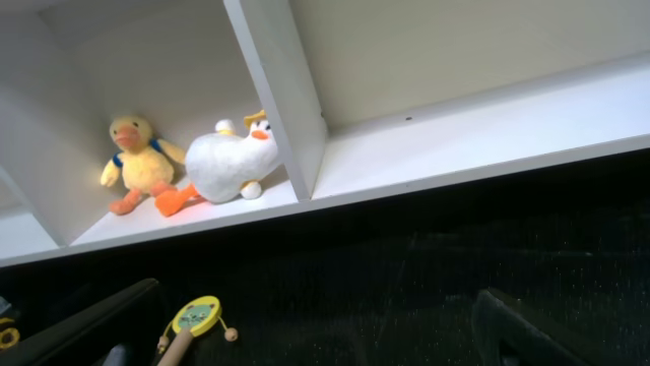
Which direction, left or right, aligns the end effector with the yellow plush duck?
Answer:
Left.
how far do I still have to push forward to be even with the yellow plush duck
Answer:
33.0 centimetres.
